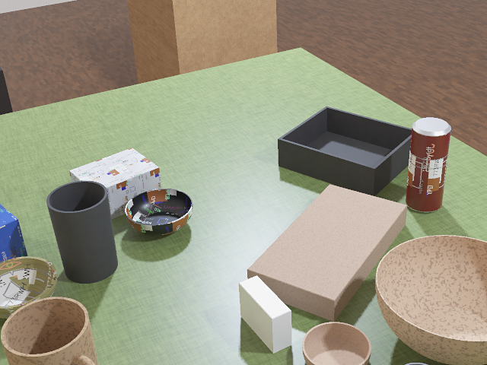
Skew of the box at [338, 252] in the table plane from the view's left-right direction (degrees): 58
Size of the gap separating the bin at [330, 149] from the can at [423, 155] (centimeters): 4.5
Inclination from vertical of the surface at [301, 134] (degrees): 0
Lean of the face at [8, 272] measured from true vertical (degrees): 25
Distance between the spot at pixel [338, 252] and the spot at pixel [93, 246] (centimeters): 31.4
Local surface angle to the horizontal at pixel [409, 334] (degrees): 80
